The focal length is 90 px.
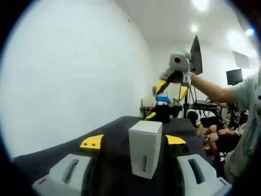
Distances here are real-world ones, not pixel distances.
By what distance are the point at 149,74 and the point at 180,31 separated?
1476 millimetres

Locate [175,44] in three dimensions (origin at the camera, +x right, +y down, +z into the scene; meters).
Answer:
(1.277, -1.610, 1.961)

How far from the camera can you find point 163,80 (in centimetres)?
27.0

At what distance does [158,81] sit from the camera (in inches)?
93.74

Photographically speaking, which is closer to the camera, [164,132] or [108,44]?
[164,132]

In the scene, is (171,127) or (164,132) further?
(171,127)

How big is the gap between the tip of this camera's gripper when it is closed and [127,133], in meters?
0.425

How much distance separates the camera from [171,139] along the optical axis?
89 millimetres

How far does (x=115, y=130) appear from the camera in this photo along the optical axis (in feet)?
1.848

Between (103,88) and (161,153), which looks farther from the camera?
(103,88)

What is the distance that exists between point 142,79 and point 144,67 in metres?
0.298

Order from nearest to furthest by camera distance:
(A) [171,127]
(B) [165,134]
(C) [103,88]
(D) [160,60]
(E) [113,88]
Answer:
(B) [165,134]
(A) [171,127]
(C) [103,88]
(E) [113,88]
(D) [160,60]

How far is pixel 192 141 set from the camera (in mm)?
318

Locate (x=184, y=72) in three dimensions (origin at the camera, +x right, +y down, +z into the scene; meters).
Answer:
(0.186, -0.093, 0.253)

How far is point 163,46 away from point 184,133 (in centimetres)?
253.2

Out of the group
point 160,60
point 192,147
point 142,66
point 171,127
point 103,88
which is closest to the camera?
point 192,147

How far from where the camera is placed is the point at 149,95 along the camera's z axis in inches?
77.24

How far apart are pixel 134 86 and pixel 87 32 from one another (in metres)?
0.937

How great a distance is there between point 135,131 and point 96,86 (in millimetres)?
542

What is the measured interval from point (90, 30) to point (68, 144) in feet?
2.706

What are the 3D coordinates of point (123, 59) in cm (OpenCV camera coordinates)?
(-10.8, -46.3, 96.0)

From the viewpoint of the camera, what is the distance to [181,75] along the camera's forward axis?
0.878 ft

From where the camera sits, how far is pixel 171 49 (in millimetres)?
2049

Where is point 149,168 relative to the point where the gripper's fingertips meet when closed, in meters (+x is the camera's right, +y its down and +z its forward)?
(0.047, 0.135, 0.047)

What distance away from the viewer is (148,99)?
4.766ft

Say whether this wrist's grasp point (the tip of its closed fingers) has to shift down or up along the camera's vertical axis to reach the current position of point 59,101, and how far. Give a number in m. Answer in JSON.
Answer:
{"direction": "up", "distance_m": 0.034}

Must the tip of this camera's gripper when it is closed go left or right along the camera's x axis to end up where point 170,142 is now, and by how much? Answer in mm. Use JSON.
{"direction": "right", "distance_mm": 46}
